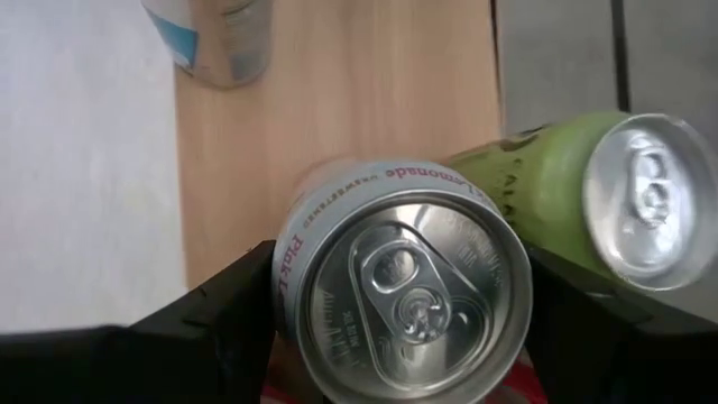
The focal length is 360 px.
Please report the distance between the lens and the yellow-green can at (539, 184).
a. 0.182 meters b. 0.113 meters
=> b. 0.113 meters
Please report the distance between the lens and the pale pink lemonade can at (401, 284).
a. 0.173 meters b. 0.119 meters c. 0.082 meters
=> c. 0.082 meters
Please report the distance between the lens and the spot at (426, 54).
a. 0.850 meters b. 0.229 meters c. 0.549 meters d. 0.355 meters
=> b. 0.229 meters
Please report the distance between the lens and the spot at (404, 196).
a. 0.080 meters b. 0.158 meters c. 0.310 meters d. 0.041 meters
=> a. 0.080 meters
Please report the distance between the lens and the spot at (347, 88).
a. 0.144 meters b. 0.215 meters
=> b. 0.215 meters
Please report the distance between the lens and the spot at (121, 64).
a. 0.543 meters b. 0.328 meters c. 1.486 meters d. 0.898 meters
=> b. 0.328 meters
